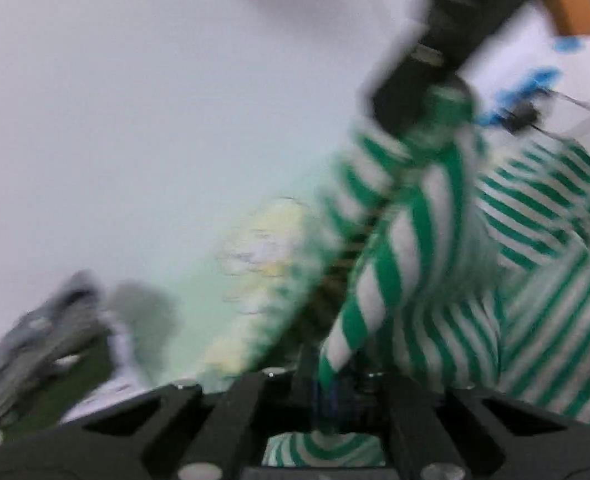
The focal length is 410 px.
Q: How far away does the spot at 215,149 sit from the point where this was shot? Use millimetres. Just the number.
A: 644
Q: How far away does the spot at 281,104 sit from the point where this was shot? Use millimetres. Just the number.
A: 674
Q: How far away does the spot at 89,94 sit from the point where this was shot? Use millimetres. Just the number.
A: 543
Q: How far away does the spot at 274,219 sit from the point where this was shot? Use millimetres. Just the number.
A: 606
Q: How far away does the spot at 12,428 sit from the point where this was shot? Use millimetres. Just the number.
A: 374
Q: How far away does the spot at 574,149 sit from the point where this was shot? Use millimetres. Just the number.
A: 297
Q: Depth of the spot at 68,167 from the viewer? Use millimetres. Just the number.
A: 551
